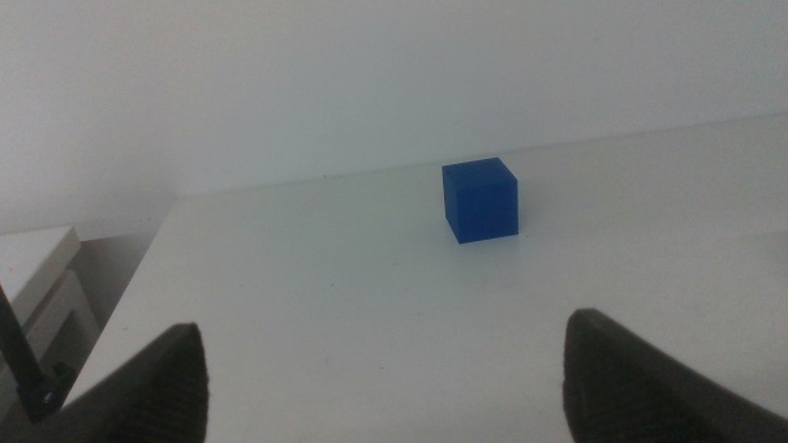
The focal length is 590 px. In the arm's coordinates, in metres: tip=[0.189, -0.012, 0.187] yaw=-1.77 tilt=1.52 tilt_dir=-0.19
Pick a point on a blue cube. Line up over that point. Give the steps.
Blue cube: at (479, 181)
Spot straight below the gripper: below the picture
Gap right in the picture ≈ 0.070 m
Gap up in the picture ≈ 0.343 m
Picture right, in the arm's axes = (cos(yaw), sin(yaw)) = (cos(-1.77), sin(-1.77)) = (-0.198, -0.980)
Picture up, in the arm's axes = (-sin(yaw), cos(yaw)) = (0.980, -0.198)
Move = gap right × picture right + gap up × picture up = 0.070 × (-0.198, -0.980) + 0.343 × (0.980, -0.198) = (0.322, -0.137) m
Goal = tip + move = (0.189, -0.012) + (0.322, -0.137) = (0.511, -0.149) m
Length of the move = √(0.322² + (-0.137)²) = 0.350 m
Lined up before the move (within 0.02 m)? 0.350 ≥ 0.02, so no
